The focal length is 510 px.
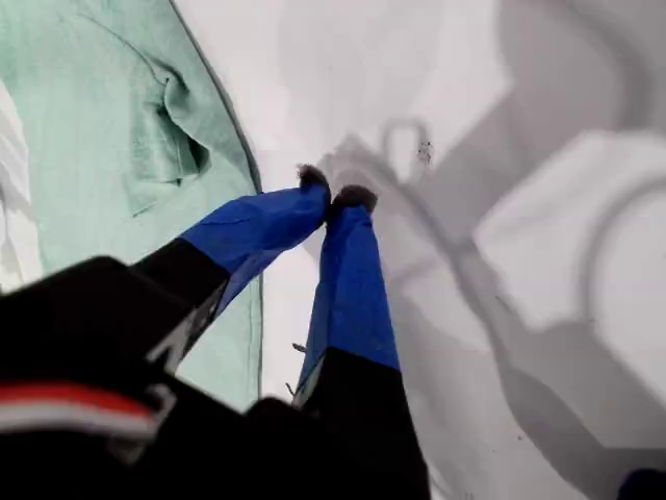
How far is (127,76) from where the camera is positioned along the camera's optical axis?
25.5cm

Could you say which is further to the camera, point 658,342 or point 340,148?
point 340,148

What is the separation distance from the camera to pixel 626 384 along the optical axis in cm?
14.1

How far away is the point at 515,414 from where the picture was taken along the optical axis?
0.550ft

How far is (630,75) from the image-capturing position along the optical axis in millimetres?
116

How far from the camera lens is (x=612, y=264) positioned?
0.133 meters

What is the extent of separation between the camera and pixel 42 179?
39.0cm

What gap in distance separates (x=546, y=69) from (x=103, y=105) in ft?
0.791

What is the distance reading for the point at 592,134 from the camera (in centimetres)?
12.5

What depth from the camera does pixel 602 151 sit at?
12.5 cm

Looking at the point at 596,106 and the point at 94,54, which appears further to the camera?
the point at 94,54

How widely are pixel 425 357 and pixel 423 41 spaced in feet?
0.352

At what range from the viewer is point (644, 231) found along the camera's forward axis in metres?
0.125

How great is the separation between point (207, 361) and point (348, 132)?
0.601 feet

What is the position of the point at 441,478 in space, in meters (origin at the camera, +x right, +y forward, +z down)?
(0.043, 0.199, 0.088)

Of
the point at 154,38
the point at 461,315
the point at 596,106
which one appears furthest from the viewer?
the point at 154,38

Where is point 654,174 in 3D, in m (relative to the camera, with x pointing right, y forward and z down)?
(0.075, 0.119, -0.018)

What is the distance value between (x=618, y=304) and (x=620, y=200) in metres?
0.028

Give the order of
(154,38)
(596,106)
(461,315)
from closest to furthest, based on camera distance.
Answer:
(596,106) < (461,315) < (154,38)

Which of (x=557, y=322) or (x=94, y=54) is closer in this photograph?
(x=557, y=322)

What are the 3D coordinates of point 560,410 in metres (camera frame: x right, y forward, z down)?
(0.070, 0.157, 0.049)

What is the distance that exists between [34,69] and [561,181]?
336mm

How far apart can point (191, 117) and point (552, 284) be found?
16.0 cm
